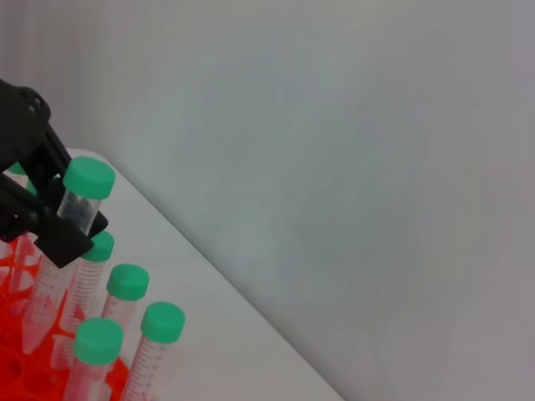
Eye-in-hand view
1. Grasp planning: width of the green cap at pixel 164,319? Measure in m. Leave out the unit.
0.019
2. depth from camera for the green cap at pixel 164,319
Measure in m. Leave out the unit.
0.239
